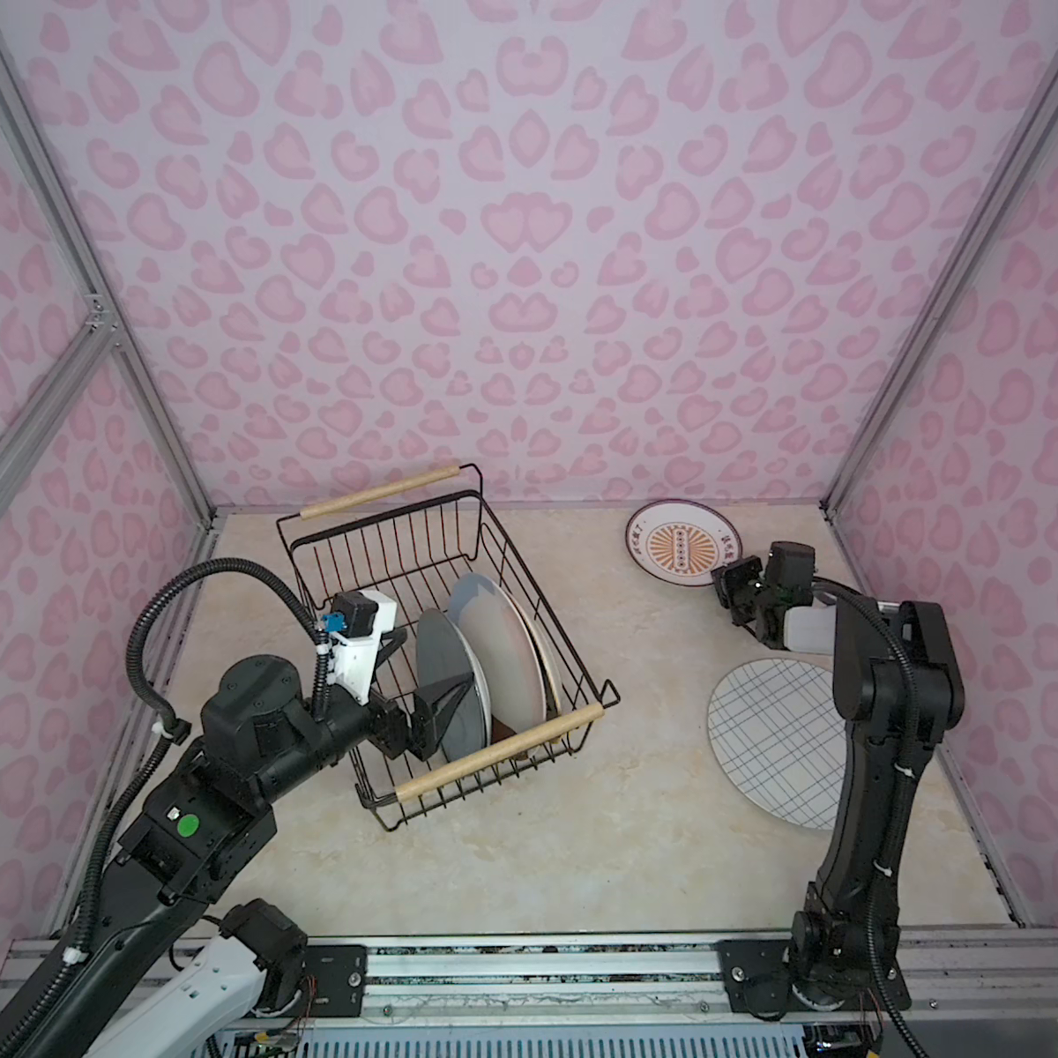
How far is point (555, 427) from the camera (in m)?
1.132
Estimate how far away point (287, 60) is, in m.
0.753
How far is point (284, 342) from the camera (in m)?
1.007
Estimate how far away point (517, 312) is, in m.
0.982
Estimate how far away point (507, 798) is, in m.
0.885
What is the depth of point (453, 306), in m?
0.977
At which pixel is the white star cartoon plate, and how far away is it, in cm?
(544, 662), 78.5 cm
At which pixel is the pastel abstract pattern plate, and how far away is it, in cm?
(517, 689), 84.1 cm
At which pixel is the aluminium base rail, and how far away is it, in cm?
(579, 980), 76.1 cm
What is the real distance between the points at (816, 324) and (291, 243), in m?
0.773
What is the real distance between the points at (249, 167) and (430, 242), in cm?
24.2
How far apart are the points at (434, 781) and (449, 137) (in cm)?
76.7
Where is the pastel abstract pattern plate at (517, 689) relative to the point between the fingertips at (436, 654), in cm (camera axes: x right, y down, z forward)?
8.9, 7.2, 19.2
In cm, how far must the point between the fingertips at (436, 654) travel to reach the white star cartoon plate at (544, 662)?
18.2
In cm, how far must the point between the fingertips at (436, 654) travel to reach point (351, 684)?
10.9
